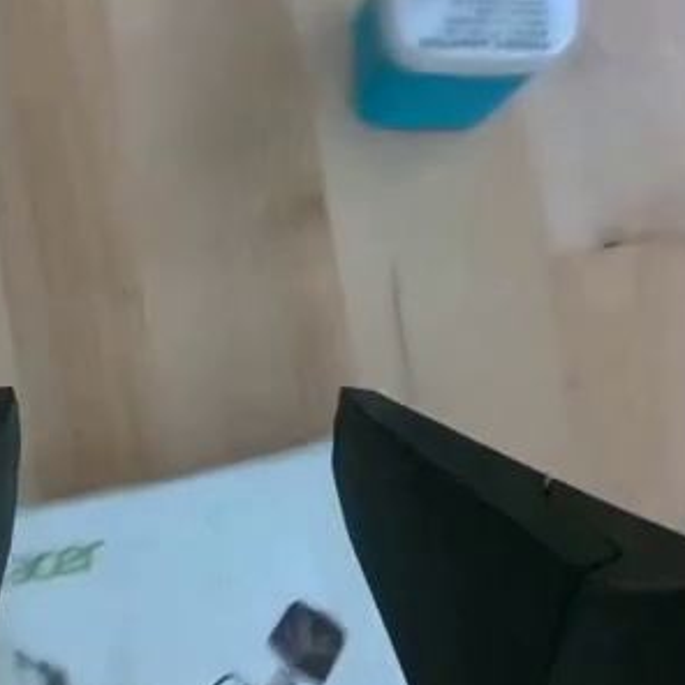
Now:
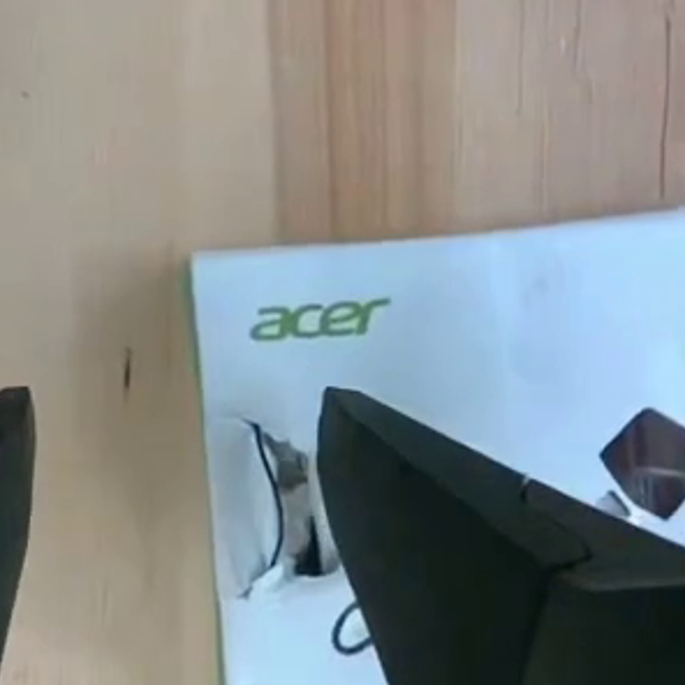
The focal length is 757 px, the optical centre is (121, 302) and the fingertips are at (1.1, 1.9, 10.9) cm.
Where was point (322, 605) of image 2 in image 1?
out of view
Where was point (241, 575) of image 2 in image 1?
out of view
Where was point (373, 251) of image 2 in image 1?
[90, 505]
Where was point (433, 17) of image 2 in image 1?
[131, 315]
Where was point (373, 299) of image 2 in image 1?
[92, 542]
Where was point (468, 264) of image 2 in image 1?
[158, 507]
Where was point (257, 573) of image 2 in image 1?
out of view
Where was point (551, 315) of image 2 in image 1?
[218, 540]
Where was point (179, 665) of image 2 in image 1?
out of view
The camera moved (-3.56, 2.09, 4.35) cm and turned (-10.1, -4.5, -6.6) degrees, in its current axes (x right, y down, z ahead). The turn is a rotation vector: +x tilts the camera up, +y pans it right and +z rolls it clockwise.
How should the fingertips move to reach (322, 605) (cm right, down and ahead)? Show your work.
In image 1: out of view, so can't triangulate
Depth by eye ~ 11.8 cm
Right of the camera = (x - centre x) * depth / focal length = (322 - 121) * 11.8 / 757 = 3.1 cm
Down from the camera = (y - centre y) * depth / focal length = (605 - 302) * 11.8 / 757 = 4.7 cm
Offset = (right, down, depth) - fingertips = (3.1, 4.7, 11.8) - (1.1, 1.9, 10.9) = (2.0, 2.8, 0.9) cm
Between the fingers? no
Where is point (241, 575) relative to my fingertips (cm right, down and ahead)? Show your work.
In image 1: out of view, so can't triangulate
Depth by eye ~ 12.0 cm
Right of the camera = (x - centre x) * depth / focal length = (241 - 121) * 12.0 / 757 = 1.9 cm
Down from the camera = (y - centre y) * depth / focal length = (575 - 302) * 12.0 / 757 = 4.3 cm
Offset = (right, down, depth) - fingertips = (1.9, 4.3, 12.0) - (1.1, 1.9, 10.9) = (0.8, 2.4, 1.1) cm
Between the fingers? no
